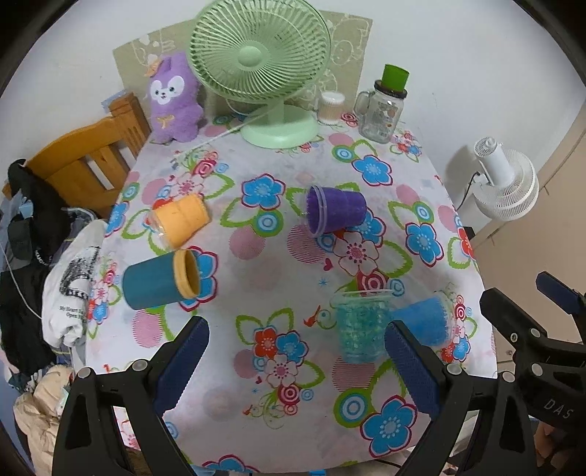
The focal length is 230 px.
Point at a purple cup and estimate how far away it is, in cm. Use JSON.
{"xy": [335, 214], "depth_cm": 28.7}
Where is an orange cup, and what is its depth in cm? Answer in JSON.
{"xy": [182, 223], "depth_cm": 28.5}
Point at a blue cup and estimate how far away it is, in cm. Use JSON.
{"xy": [423, 320], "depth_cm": 22.6}
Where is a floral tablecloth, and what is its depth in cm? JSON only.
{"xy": [278, 278], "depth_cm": 30.7}
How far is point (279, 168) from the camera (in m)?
0.398
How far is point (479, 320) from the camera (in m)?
0.283
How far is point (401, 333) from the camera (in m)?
0.095
